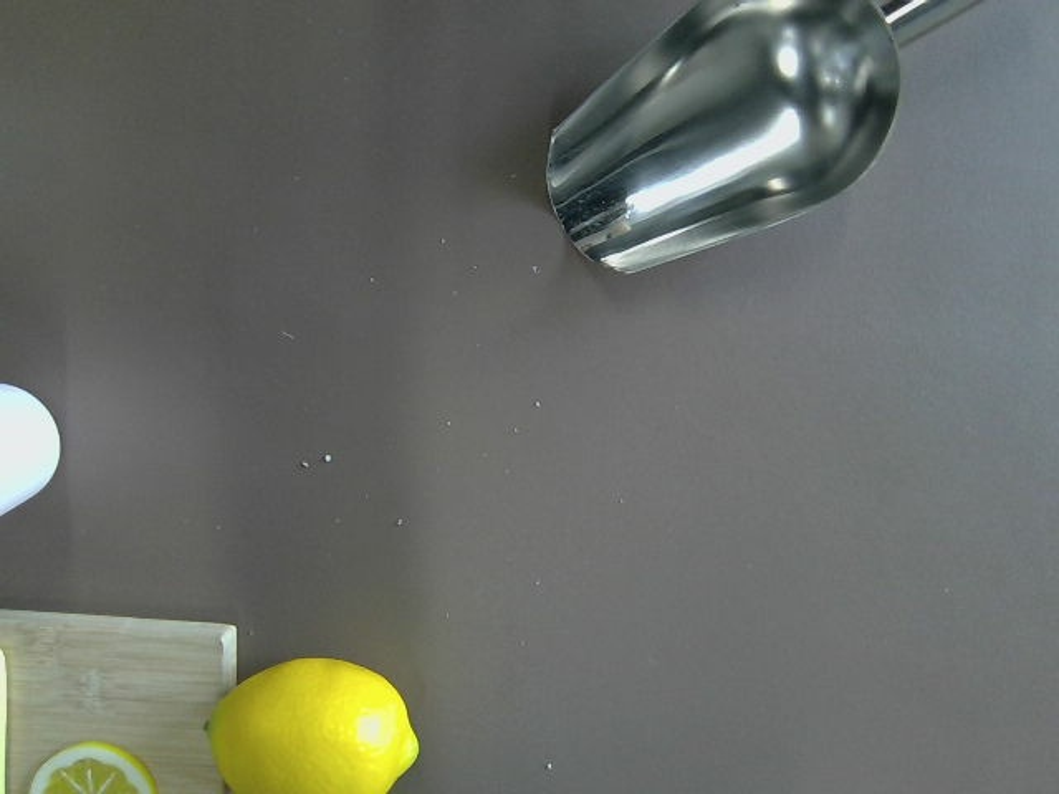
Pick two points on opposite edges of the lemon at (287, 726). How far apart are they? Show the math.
True size ~ 8.9 cm
Edges: (207, 726), (409, 726)
Apparent size = 409 - 207 = 202 px
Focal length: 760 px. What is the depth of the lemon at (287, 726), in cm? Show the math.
Depth = focal length * true size / apparent size = 760 * 8.9 / 202 = 33.5 cm
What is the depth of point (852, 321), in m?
0.360
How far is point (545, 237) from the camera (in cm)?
35.5
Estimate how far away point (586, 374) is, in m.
0.361
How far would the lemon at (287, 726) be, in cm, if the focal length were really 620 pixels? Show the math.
Depth = focal length * true size / apparent size = 620 * 8.9 / 202 = 27.3 cm
